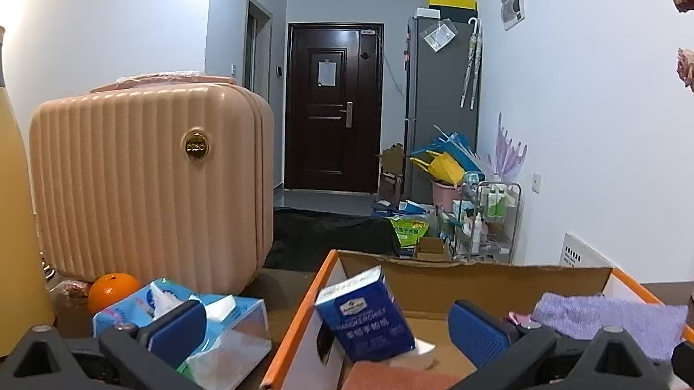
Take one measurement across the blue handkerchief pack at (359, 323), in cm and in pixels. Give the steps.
Real size ≈ 5.5 cm
Edge pixels: (333, 336), (397, 305)
Size in the image = √((397 − 333)² + (336 − 305)²) = 71 px
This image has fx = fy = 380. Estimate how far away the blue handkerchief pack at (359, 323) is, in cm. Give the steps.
Depth = focal length × real size / size in the image = 380 × 5.5 / 71 = 29.4 cm
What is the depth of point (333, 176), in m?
4.716
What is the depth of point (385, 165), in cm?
406.1
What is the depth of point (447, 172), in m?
2.404
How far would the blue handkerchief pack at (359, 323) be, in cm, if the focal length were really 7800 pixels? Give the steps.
Depth = focal length × real size / size in the image = 7800 × 5.5 / 71 = 604.2 cm
